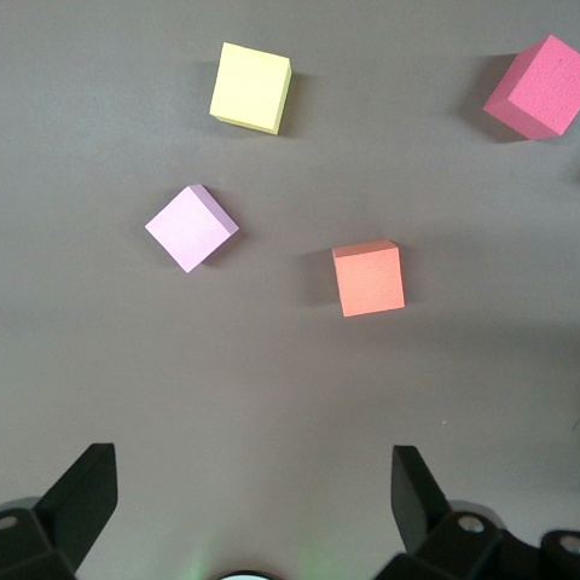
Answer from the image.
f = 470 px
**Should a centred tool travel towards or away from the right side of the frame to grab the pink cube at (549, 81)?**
Towards.

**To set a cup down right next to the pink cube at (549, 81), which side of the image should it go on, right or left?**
Right.

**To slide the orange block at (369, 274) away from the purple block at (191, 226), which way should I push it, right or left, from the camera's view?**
Right.

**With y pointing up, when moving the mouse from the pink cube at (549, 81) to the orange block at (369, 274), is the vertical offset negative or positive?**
Negative.

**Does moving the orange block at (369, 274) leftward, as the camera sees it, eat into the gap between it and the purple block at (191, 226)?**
Yes.

